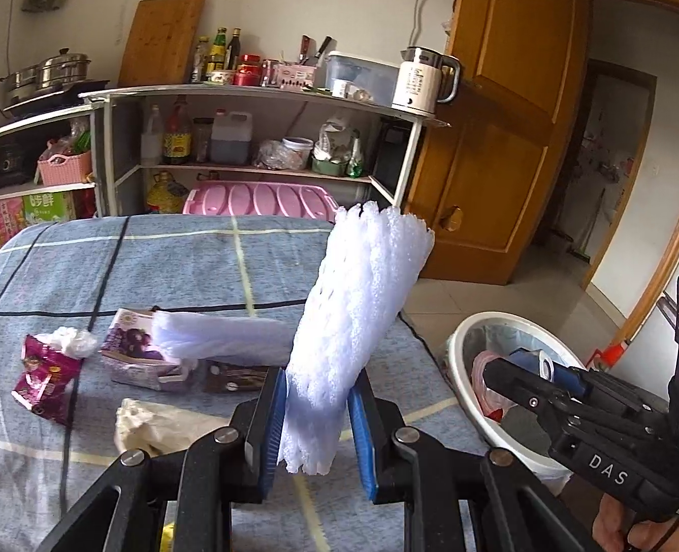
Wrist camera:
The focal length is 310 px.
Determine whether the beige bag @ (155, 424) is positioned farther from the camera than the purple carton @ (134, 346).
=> no
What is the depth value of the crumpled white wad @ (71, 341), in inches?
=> 7.1
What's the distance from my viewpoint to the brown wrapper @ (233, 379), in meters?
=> 0.220
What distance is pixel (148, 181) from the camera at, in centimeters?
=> 112.8
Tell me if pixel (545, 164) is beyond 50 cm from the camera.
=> yes
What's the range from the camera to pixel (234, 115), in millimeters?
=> 1030
